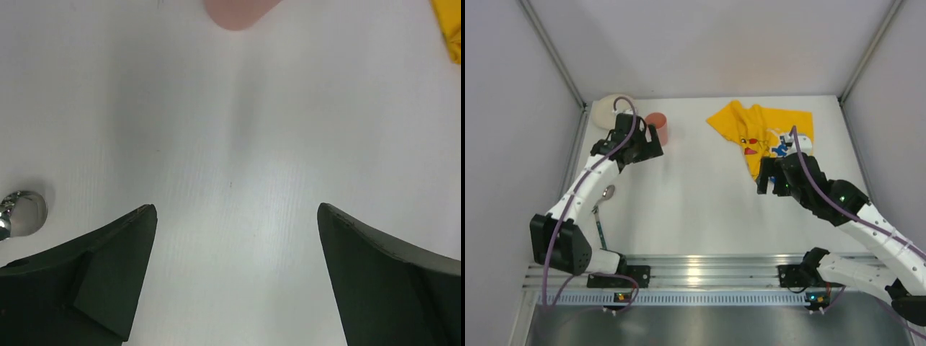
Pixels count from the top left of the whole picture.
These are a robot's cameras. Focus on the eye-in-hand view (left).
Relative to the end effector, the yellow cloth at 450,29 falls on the right.
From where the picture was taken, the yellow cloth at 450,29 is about 13 inches away.
